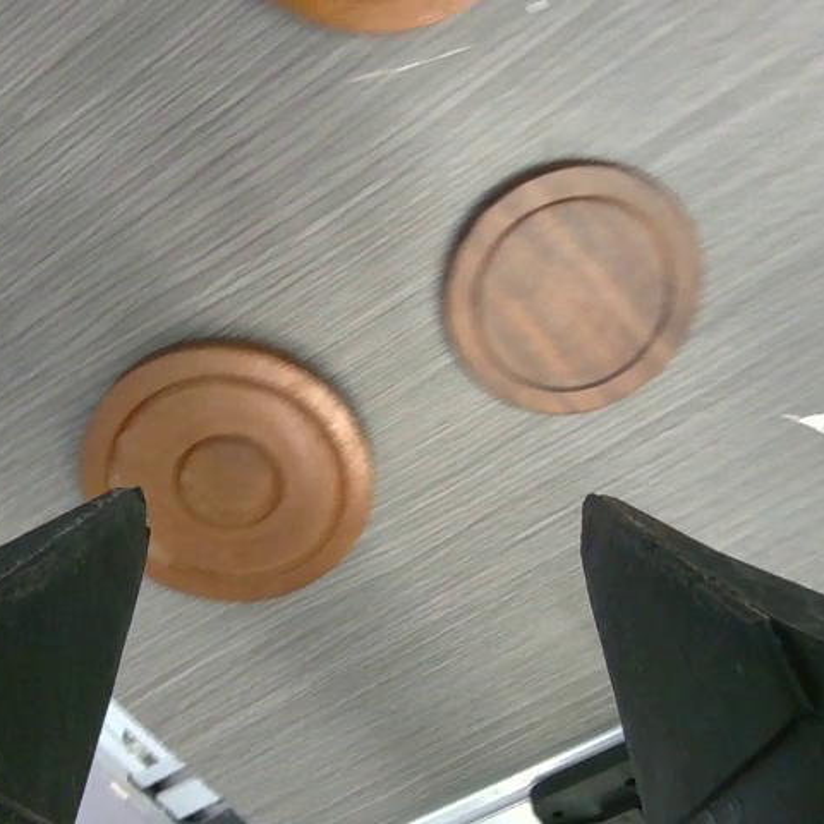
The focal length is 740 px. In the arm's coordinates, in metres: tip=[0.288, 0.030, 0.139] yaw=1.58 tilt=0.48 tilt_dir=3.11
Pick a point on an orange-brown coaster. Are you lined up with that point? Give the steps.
Orange-brown coaster: pixel (225, 430)
Going straight down, the gripper lands at: (358, 330)
Offset right in the picture: about -0.048 m
Offset up in the picture: about -0.035 m
Picture right, in the arm's axes = (cos(yaw), sin(yaw)) = (cos(1.58), sin(1.58)) = (-0.009, 1.000)
Picture up, in the arm's axes = (-sin(yaw), cos(yaw)) = (-1.000, -0.009)
Move = offset right * picture right + offset up * picture up = -0.048 * (-0.009, 1.000) + (-0.035) * (-1.000, -0.009) = (0.035, -0.048) m
Goal = tip + move = (0.288, 0.030) + (0.035, -0.048) = (0.323, -0.018) m
Distance to move = sqrt(0.035^2 + (-0.048)^2) = 0.059 m
Lined up (within 0.02 m)? 0.059 >= 0.02, so no
